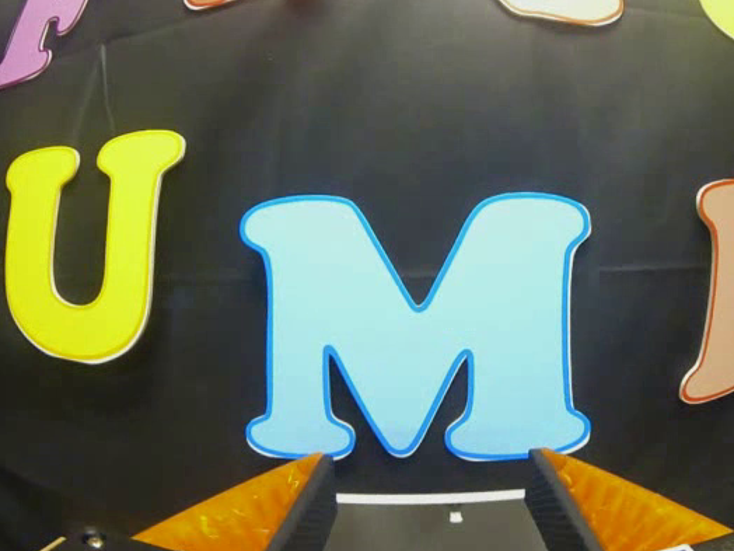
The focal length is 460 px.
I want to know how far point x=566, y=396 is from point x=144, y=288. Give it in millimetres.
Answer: 439 mm
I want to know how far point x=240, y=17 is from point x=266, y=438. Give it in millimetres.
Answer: 538 mm
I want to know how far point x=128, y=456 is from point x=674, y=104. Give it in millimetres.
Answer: 803 mm
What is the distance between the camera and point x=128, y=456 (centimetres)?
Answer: 45.5 cm
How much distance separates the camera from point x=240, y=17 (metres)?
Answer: 0.441 m
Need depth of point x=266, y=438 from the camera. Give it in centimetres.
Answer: 41.4 cm
